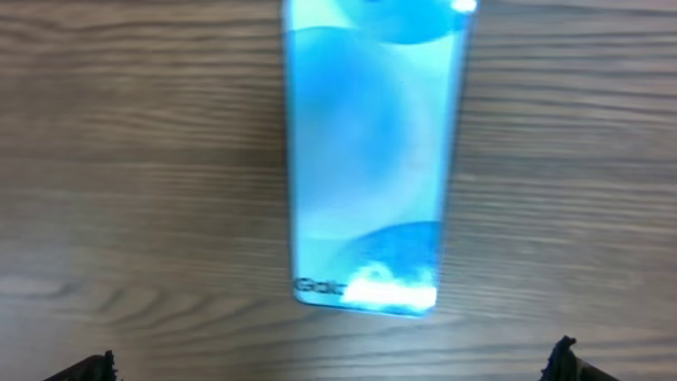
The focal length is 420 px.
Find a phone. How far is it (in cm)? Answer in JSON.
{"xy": [375, 50], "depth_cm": 17.4}
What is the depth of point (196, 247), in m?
0.245
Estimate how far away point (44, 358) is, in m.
0.316
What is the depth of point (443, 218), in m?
0.208
